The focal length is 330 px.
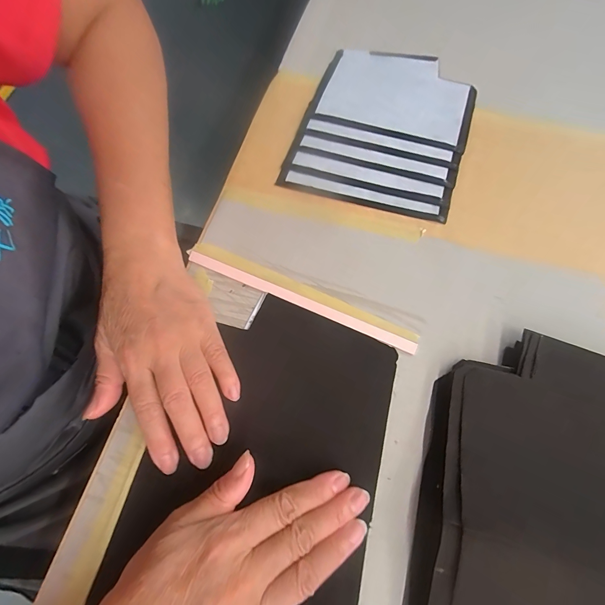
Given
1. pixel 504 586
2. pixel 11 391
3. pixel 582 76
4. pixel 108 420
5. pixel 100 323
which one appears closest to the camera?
pixel 504 586

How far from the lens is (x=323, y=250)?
0.311m

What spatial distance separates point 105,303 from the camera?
25.7 cm

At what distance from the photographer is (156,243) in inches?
10.39

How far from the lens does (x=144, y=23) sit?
0.282m

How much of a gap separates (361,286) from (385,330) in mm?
45

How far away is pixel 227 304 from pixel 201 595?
196 mm

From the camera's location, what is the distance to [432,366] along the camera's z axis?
26.9cm

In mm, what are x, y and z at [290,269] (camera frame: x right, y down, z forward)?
(-11, -31, 307)

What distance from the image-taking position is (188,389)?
0.242 m

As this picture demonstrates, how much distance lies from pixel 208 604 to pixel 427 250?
0.982 ft

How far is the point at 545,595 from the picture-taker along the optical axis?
0.643ft

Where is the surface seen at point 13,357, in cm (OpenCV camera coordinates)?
(-18.1, 3.4, 20.8)

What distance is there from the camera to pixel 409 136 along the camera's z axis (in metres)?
0.345

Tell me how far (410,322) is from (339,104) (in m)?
0.255

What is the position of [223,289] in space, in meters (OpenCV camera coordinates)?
(-0.071, -0.012, 0.299)

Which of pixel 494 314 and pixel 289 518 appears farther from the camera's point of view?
pixel 494 314

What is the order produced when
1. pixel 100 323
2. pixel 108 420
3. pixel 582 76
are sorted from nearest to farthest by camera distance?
pixel 100 323, pixel 108 420, pixel 582 76

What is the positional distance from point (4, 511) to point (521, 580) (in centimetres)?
43.1

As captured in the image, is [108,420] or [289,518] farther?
[108,420]

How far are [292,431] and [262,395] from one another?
2.15 inches

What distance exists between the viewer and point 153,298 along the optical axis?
0.254 meters

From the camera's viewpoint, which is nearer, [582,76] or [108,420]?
[108,420]
